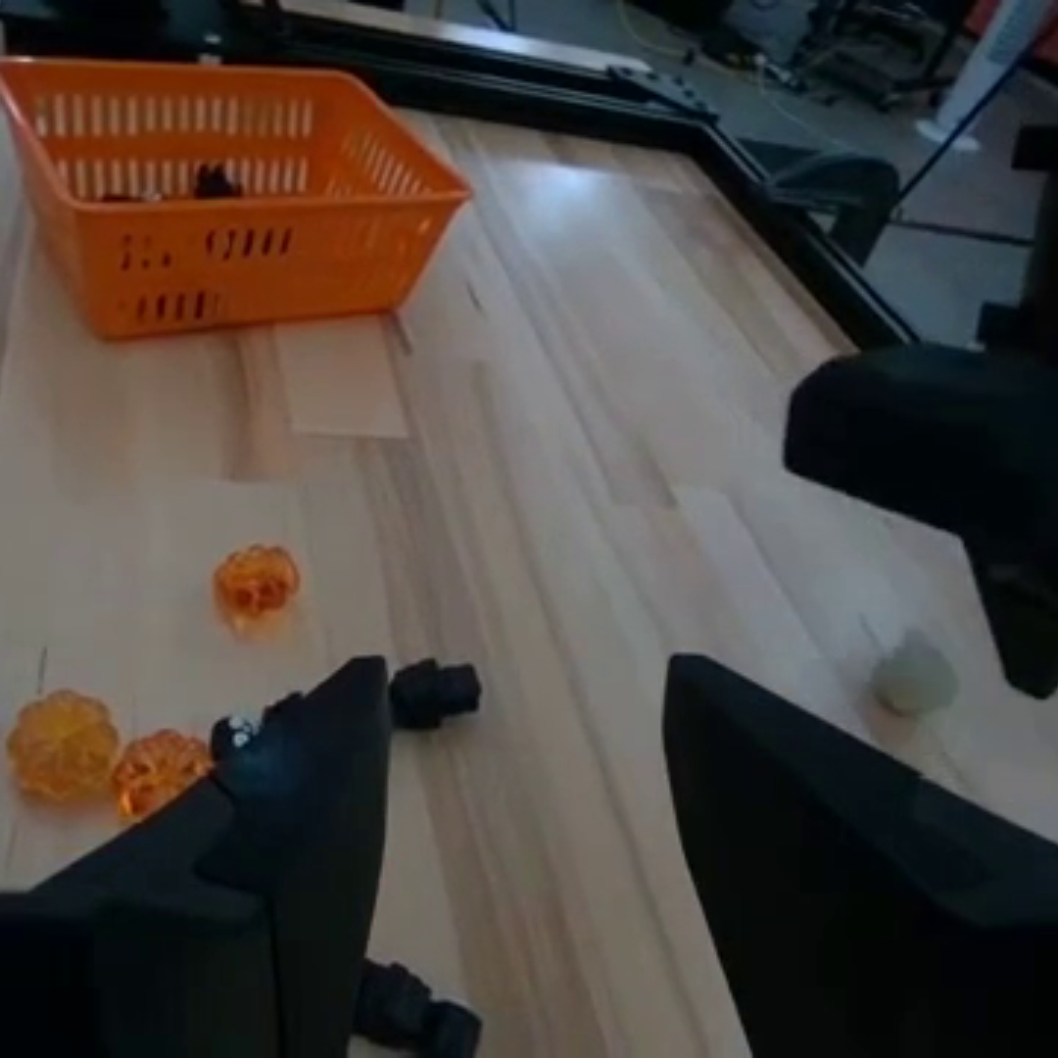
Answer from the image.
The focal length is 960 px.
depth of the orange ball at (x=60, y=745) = 8.2 inches
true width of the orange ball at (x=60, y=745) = 0.9 inches
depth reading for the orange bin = 12.7 inches
